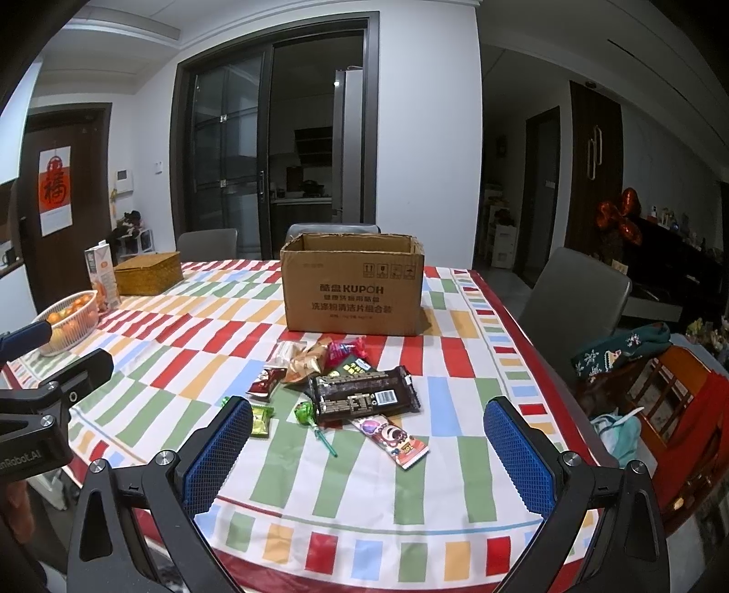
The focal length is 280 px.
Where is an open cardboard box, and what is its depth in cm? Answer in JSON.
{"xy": [353, 292], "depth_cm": 45.1}
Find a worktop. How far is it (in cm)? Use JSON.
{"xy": [456, 283], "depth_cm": 74.5}
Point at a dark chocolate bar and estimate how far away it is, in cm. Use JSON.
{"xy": [365, 395], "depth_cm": 31.6}
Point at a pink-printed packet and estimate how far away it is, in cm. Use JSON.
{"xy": [394, 438], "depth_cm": 27.7}
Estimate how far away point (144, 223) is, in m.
1.70
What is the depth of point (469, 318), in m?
0.56
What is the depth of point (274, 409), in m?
0.32
